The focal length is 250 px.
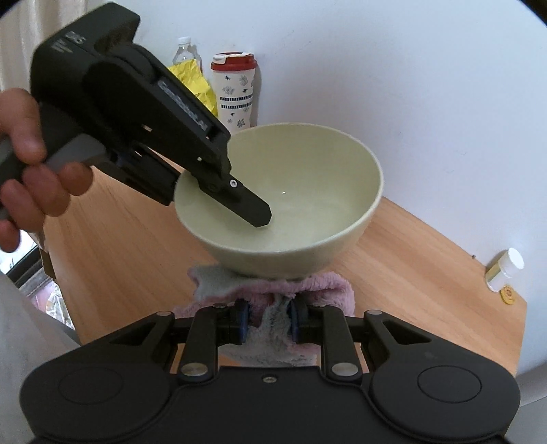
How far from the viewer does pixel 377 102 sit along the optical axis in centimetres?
33.1

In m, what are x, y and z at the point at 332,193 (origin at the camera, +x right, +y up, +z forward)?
(0.044, 0.033, 0.189)

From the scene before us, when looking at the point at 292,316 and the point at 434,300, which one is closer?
the point at 292,316

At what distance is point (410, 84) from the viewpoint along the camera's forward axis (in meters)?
0.277

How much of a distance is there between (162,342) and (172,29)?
2.566 feet

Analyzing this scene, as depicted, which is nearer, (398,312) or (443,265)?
(398,312)

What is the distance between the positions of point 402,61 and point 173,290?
0.436 m

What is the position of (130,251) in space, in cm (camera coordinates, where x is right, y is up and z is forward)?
(-20.6, -2.0, 32.6)

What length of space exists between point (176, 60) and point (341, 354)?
2.239 ft

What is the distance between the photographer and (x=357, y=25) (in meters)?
0.264

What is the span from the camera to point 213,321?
0.084 meters

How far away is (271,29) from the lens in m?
0.355

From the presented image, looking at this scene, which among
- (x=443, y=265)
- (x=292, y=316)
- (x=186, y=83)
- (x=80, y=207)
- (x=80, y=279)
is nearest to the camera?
(x=292, y=316)

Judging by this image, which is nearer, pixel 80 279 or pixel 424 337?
pixel 424 337

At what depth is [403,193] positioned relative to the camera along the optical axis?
0.390 meters

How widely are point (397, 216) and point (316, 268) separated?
0.334 meters

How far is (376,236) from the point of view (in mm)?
364

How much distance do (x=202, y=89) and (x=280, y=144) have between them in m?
0.410

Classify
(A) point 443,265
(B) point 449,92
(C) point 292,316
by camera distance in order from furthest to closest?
(A) point 443,265 → (B) point 449,92 → (C) point 292,316

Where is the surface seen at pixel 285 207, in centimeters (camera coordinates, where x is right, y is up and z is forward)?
(0.9, 2.4, 20.3)

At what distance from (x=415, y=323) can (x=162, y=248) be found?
35.2cm

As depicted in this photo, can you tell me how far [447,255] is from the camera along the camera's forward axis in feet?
1.130

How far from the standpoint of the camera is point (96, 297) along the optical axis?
10.80 inches
